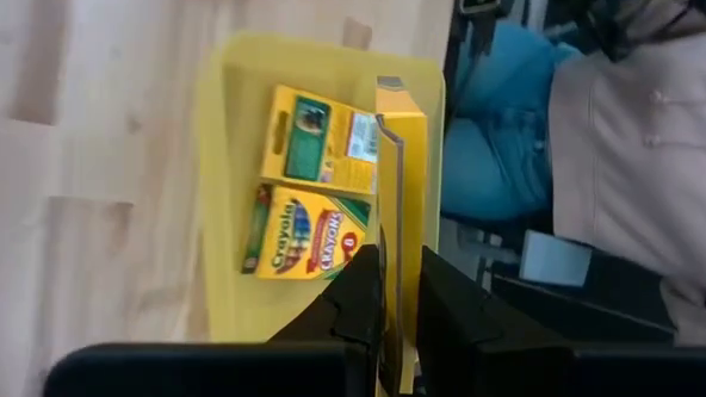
What's the z-distance of the surface at x=69, y=396 from the camera? -> Close to 4 centimeters.
So how far away from us is the surface at x=158, y=19 in this picture? -> I'd say 25 centimeters.
Identify whichever of the surface at x=113, y=267 and the surface at x=310, y=268 lies farther from the camera. -> I'd go with the surface at x=310, y=268.
Give the depth of the surface at x=296, y=322 relative to the camera. -> I'd estimate 6 centimeters.
From this vantage point, how far off is the surface at x=249, y=122? -> About 30 centimeters from the camera.
